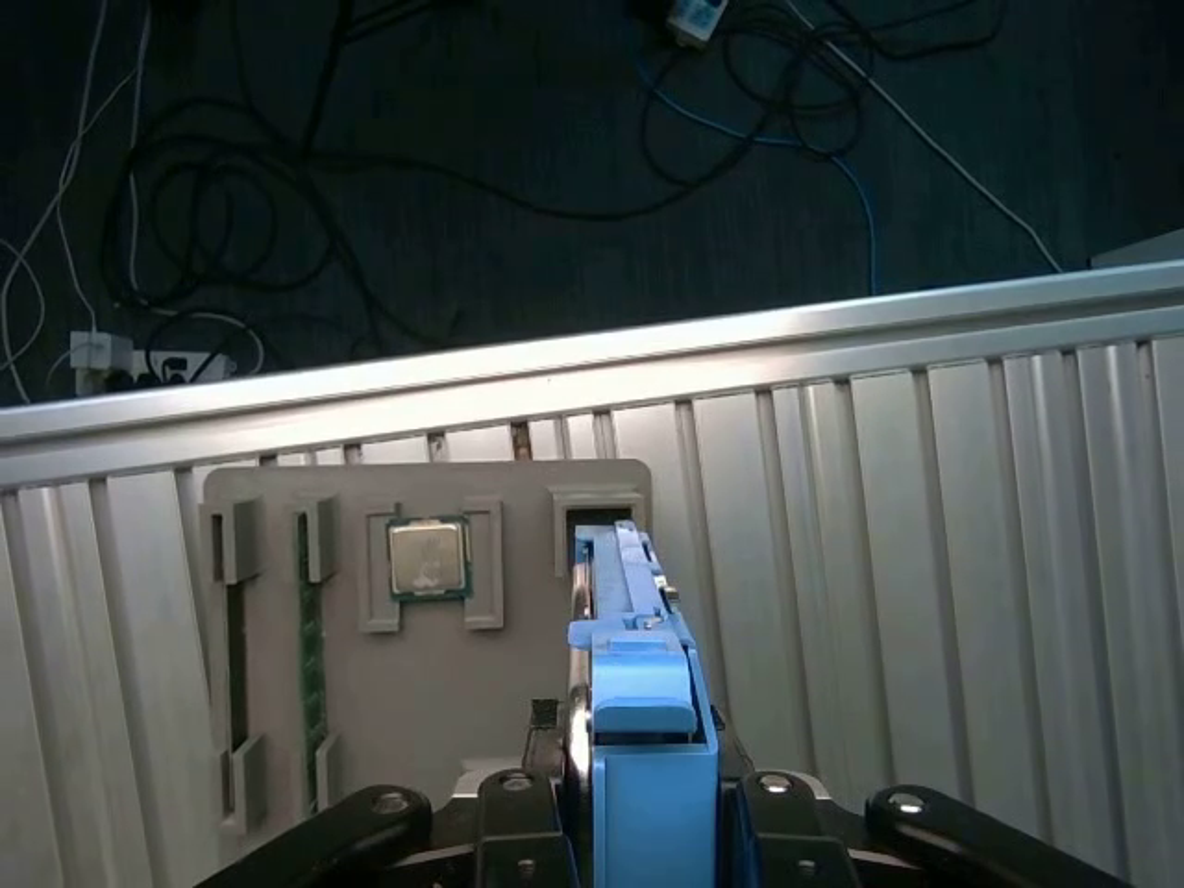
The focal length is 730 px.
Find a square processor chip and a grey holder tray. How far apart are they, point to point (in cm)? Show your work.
Square processor chip: at (426, 557), depth ≈ 33.0 cm
Grey holder tray: at (500, 713), depth ≈ 34.4 cm
Difference across the image ≈ 8.2 cm
Depth difference = 34.4 - 33.0 = 1.4 cm
Distance = √(difference across the image² + depth difference²) = √(8.2² + 1.4²) = 8.3 cm
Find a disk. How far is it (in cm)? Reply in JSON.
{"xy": [628, 620], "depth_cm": 14.7}
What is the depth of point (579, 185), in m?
1.207
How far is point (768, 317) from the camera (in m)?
0.357
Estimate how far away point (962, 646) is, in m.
0.367
